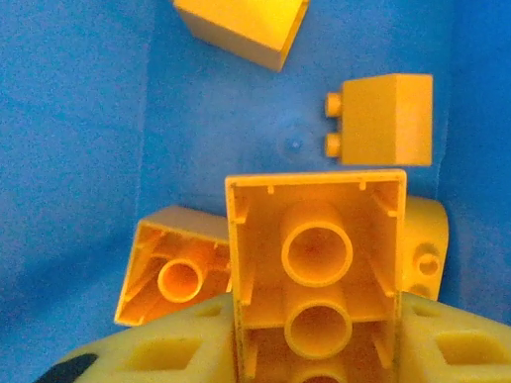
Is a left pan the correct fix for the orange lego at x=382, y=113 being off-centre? no
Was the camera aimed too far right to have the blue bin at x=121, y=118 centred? yes
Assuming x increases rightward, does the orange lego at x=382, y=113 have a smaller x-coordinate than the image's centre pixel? no
